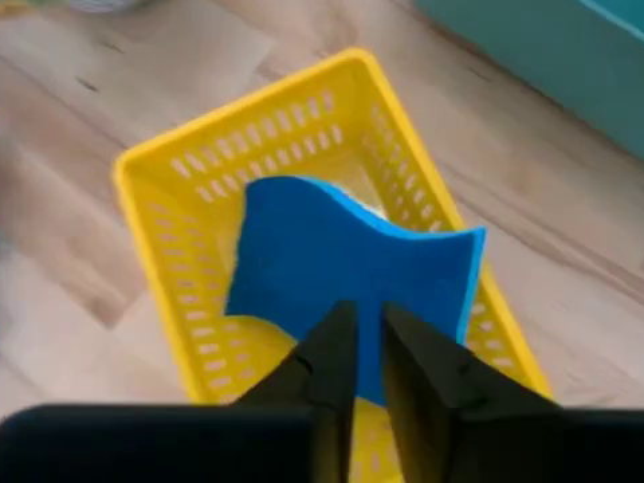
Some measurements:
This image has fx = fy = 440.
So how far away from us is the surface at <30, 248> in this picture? 23.7 centimetres
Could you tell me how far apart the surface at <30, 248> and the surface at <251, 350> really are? 13.8 centimetres
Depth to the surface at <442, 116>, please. 22.5 centimetres
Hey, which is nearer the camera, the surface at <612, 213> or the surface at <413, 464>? the surface at <413, 464>
